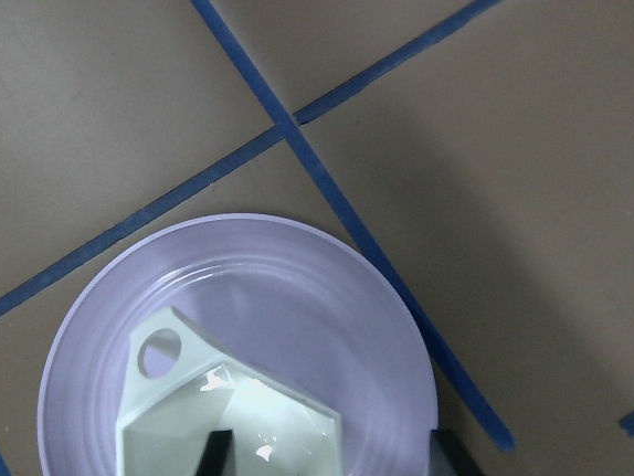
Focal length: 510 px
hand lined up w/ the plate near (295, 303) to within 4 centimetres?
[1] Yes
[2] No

[1]

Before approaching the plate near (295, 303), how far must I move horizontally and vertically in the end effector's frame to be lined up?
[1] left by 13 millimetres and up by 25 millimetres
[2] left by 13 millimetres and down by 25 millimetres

[1]

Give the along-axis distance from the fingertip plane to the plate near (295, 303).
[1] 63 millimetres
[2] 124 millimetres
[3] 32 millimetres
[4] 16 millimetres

[2]

